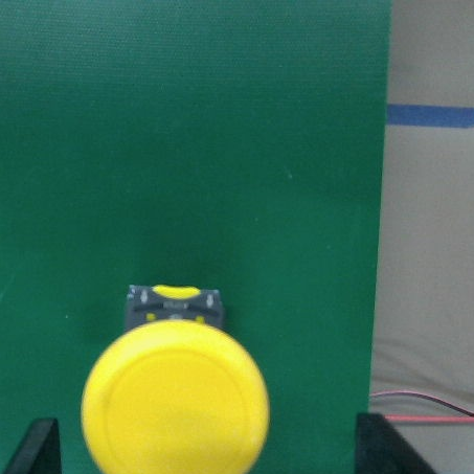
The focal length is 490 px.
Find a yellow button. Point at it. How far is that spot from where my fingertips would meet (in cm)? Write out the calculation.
Where the fingertips would meet: at (204, 426), depth ≈ 16.0 cm
Yellow button: at (174, 409), depth ≈ 12.7 cm
Forward = object depth - fingertip depth = 12.7 - 16.0 = -3.3 cm
Right of the fingertips ≈ -1.0 cm
Down from the fingertips ≈ -1.6 cm
Straight-line distance = √(forward² + right² + down²) = √((-3.3)² + (-1.0)² + (-1.6)²) = 3.8 cm
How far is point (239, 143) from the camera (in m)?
0.164
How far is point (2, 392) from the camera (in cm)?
16.9
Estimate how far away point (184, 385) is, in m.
0.127
